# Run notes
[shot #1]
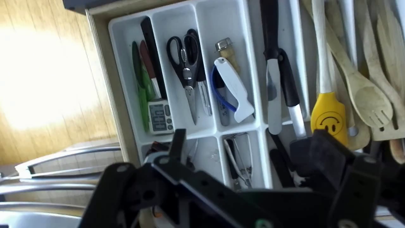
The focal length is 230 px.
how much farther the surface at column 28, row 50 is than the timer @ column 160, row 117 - 111.2 centimetres
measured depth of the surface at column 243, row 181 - 53.8 centimetres
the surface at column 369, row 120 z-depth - 41.9 centimetres
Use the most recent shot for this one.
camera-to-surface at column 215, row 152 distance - 54.8 centimetres
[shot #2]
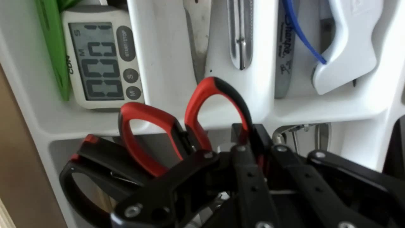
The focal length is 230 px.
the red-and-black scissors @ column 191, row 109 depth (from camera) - 15.4 centimetres
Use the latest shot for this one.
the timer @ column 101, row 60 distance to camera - 19.2 centimetres
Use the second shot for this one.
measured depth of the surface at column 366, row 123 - 20.1 centimetres
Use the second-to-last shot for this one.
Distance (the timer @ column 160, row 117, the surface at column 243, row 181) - 24.4 centimetres
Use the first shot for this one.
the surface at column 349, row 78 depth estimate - 42.7 centimetres
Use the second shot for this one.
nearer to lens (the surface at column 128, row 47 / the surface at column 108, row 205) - The surface at column 128, row 47
